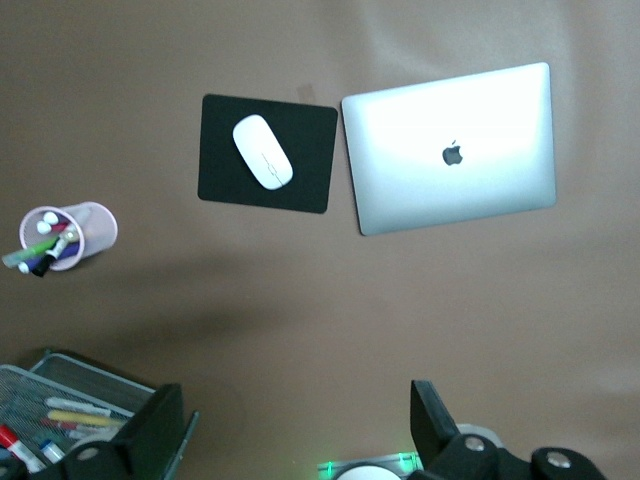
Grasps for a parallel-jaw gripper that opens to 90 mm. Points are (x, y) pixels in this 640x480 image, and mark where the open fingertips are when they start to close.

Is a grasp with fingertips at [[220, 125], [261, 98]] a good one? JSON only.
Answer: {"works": false, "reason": "misses"}

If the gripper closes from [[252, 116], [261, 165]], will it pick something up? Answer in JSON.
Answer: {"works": false, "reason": "finger_hits_object"}

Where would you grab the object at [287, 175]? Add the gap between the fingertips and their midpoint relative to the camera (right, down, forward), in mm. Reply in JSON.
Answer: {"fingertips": [[243, 166], [285, 140]], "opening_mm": 77, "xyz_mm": [-90, -139, 593]}

